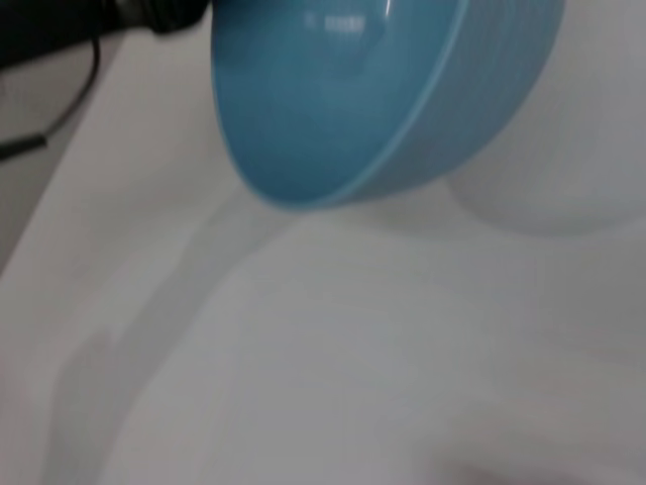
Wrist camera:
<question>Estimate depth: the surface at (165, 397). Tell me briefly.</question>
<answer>Around 0.394 metres.</answer>
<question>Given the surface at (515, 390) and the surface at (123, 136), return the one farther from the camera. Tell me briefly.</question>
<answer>My answer is the surface at (123, 136).</answer>
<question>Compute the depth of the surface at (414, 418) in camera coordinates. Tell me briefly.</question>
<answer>Approximately 0.268 metres.</answer>
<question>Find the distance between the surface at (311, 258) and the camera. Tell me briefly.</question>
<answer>0.354 metres.</answer>
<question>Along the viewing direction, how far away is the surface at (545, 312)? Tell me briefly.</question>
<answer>It's roughly 0.247 metres from the lens.</answer>
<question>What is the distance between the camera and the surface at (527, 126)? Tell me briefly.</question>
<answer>Around 0.290 metres.</answer>
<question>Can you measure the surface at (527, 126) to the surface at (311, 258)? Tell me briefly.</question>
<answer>The distance is about 0.138 metres.</answer>
